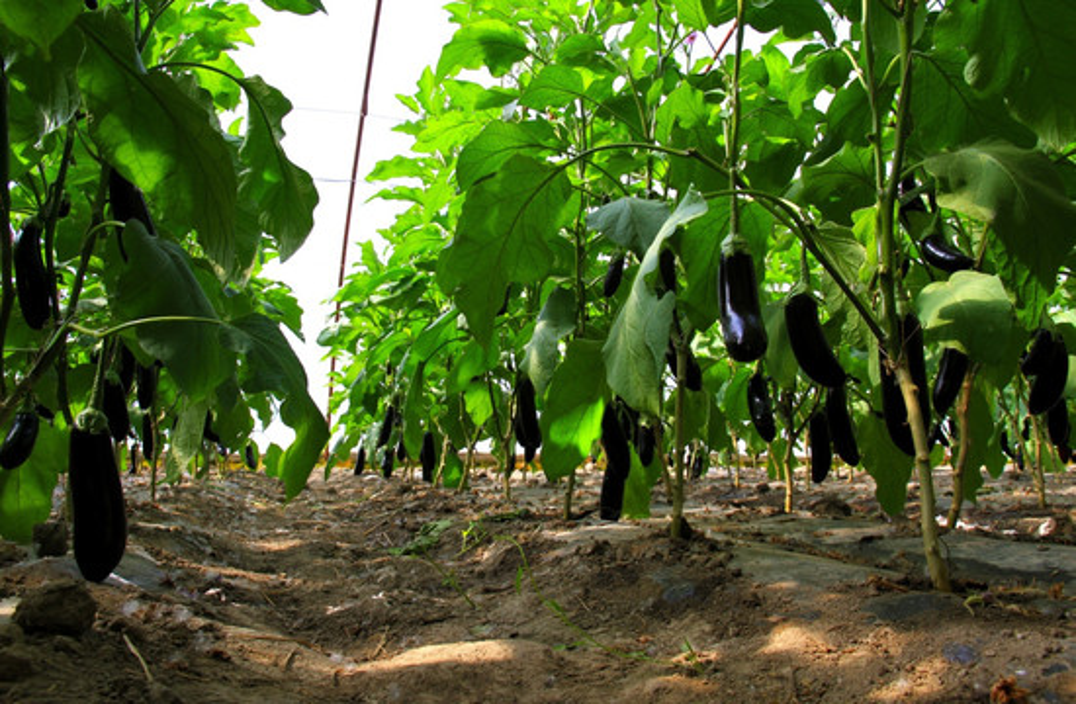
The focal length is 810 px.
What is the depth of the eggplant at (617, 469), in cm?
183.2
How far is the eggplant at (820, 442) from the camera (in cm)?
228.9
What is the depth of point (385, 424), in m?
4.512
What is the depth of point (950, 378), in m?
1.368
